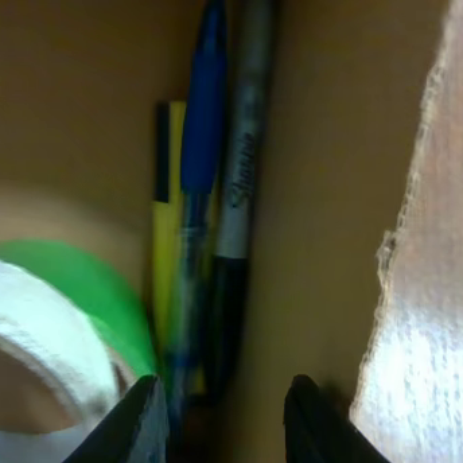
How should the jaws travel relative to themselves to get to the blue pen at pixel <207, 89>, in centimetres? Reply in plain English. Travel 0.7 cm left, 5.5 cm up and 7.2 cm forward.
